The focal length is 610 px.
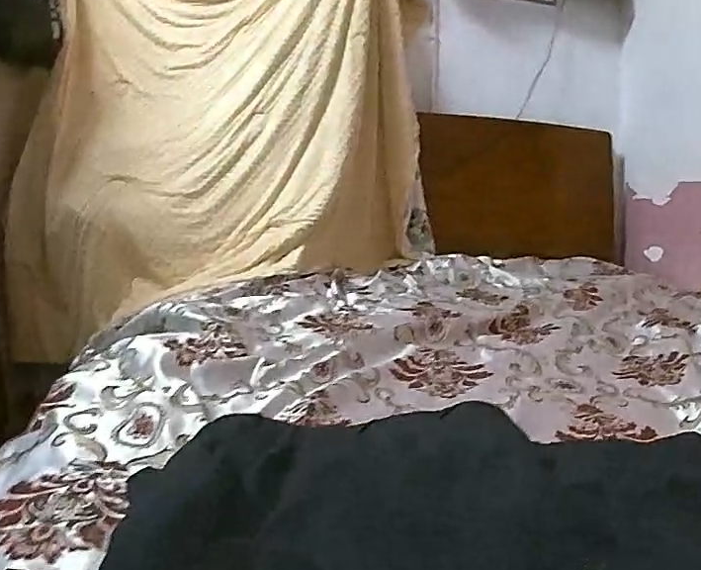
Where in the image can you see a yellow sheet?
(217, 107)

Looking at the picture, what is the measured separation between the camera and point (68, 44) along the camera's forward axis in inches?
55.27

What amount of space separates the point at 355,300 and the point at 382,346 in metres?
0.28

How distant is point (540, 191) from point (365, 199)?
23.90 inches

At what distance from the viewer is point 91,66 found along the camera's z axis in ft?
4.80

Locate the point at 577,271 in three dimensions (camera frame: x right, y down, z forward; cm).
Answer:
(62.6, -5.4, 161.0)

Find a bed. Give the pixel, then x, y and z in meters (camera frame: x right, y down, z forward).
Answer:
(414,345), at (0.101, 0.094, 0.951)

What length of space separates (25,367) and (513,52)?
1.74m

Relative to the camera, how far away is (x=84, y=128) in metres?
1.40

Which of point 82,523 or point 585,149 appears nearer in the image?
point 82,523

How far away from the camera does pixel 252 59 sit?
62.23 inches

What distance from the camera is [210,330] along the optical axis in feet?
2.90

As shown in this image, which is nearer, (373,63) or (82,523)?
(82,523)

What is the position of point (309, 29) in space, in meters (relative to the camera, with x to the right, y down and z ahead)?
(-0.101, -0.724, 1.612)

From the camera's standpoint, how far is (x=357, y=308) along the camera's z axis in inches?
44.94

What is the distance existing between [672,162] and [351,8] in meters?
1.02

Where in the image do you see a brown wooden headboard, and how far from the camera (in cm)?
[519, 185], 185.3 cm

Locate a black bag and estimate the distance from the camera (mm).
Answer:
(15, 2), 1213 mm

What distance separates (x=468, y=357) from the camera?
2.982ft

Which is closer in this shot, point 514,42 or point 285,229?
point 285,229

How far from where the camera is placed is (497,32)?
6.134ft
